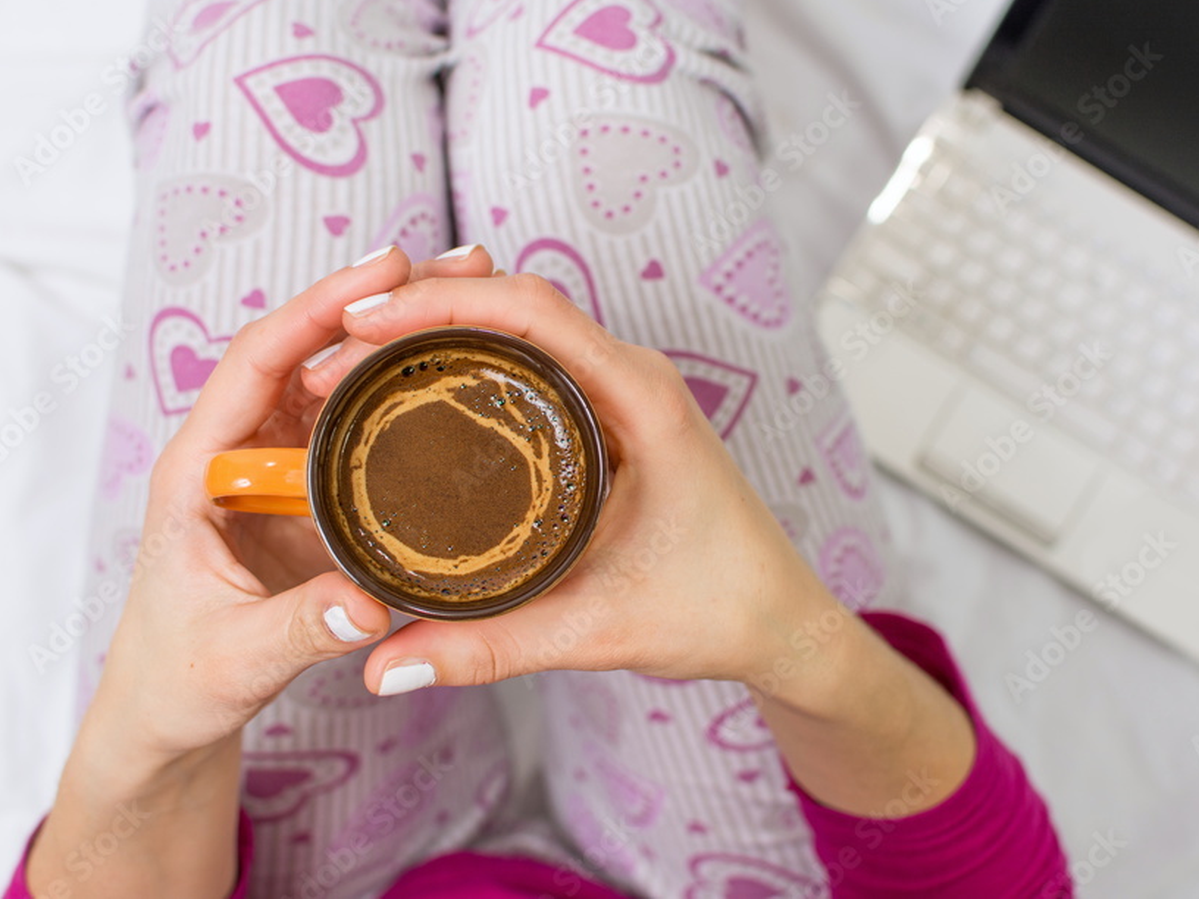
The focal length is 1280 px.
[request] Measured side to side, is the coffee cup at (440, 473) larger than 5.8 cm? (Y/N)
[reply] Y
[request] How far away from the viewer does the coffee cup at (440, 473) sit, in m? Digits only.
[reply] 0.358
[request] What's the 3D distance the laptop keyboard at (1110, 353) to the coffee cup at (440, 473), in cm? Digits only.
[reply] 37.6
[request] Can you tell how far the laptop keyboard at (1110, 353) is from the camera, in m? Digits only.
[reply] 0.611
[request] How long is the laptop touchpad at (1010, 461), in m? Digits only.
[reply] 0.077
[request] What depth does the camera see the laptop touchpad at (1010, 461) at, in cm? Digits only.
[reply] 62.0
